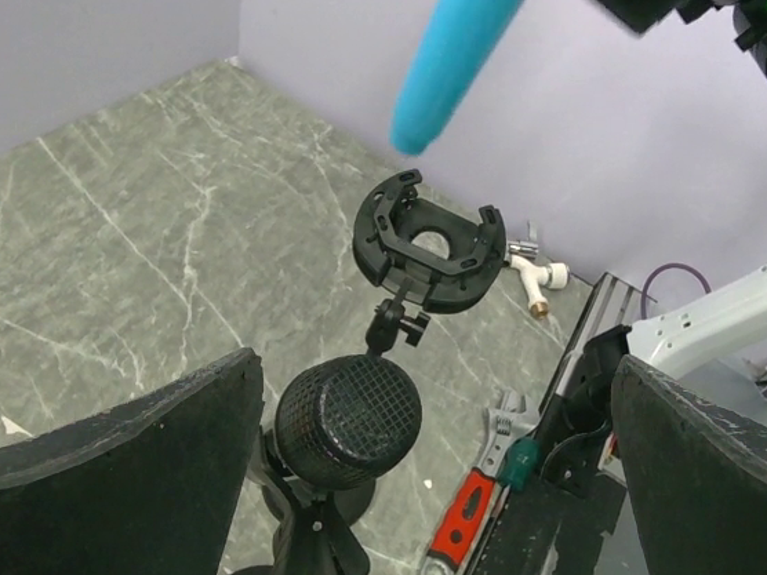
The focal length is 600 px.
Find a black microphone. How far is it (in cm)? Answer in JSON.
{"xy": [346, 421], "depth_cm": 18.1}
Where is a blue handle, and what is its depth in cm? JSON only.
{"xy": [457, 42], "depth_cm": 26.7}
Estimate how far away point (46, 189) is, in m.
0.689
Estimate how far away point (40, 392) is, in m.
0.549
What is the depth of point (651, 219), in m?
0.863
